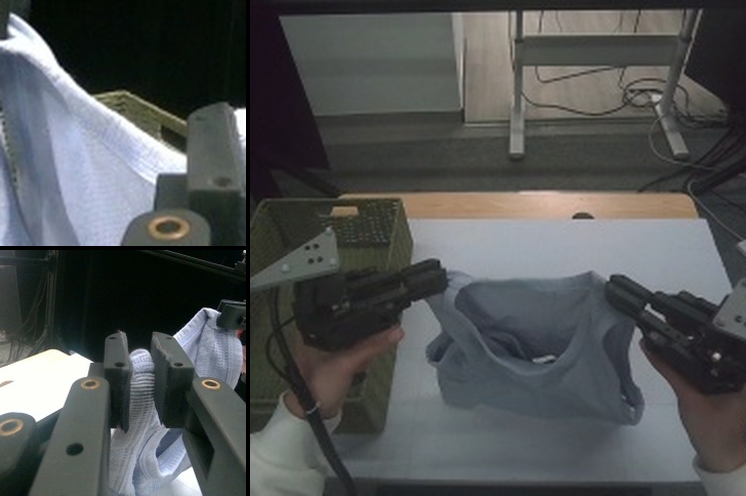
The cloth at 51,187 has a depth from the camera of 16 centimeters.
The range from the camera to the point at 178,102 is 179 centimeters.
A string stretched from the cloth at 51,187 to the point at 178,102 would measure 164 centimeters.
Out of the point at 240,235 and the point at 237,67, closest to the camera is the point at 240,235.
Ranking the point at 62,12 and the point at 143,128 by depth, the farther comes out as the point at 62,12.
The depth of the point at 218,46 is 164 centimeters.
The point at 171,55 has a depth from the camera of 175 centimeters.
